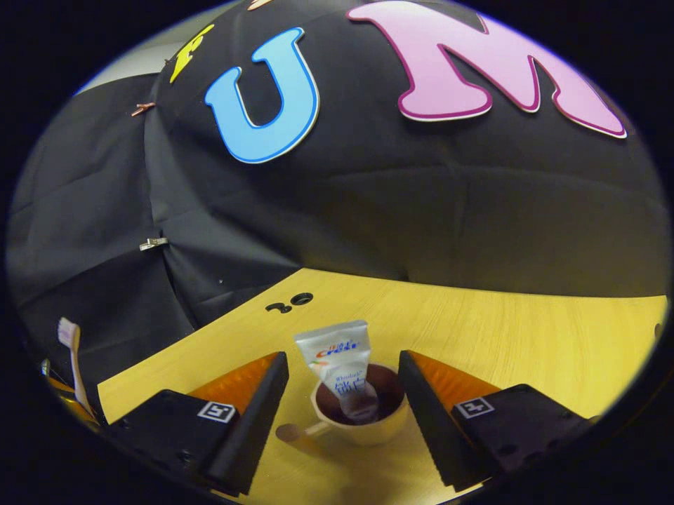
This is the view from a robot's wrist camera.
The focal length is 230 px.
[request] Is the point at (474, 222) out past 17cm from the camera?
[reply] Yes
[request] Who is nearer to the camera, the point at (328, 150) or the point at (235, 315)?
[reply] The point at (328, 150)
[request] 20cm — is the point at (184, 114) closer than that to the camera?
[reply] No
